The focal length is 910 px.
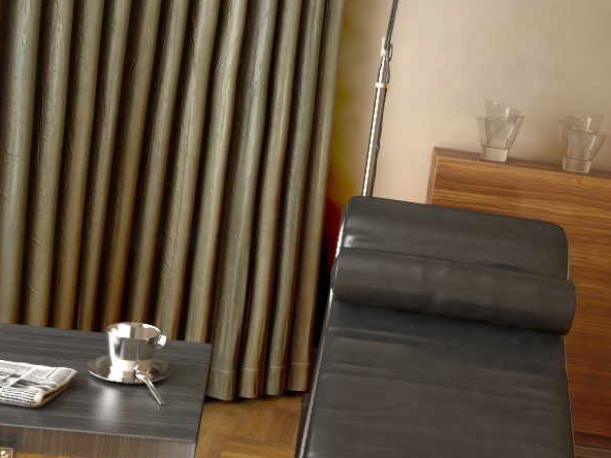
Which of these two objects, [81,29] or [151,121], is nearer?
[81,29]

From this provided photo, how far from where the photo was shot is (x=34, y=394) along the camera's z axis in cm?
148

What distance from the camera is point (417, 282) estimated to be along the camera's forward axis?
82.4 inches

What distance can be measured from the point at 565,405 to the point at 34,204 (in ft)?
4.74

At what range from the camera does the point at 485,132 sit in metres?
2.89

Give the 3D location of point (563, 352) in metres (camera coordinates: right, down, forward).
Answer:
(0.61, 0.29, 2.13)

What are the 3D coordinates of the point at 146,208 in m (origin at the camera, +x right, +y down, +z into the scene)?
(-0.48, -0.06, 2.77)

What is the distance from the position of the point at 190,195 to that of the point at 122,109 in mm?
340

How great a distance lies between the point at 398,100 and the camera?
322 cm

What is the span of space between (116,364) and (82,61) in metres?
1.10

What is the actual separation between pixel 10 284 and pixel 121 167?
46cm

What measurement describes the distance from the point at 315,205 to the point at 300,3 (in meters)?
0.67

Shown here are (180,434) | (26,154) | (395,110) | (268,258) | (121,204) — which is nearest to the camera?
(180,434)

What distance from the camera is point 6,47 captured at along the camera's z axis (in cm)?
234

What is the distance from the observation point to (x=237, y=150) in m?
2.89

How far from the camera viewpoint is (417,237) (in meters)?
2.25

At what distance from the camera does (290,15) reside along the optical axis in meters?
2.85

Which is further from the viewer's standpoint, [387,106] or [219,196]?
[387,106]

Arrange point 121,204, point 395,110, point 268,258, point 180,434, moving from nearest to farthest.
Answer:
1. point 180,434
2. point 121,204
3. point 268,258
4. point 395,110

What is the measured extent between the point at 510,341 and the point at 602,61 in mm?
1420

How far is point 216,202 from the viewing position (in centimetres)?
284

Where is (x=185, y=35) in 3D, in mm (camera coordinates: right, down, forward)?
(-362, -585, 2751)

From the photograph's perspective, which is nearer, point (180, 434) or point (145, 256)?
point (180, 434)
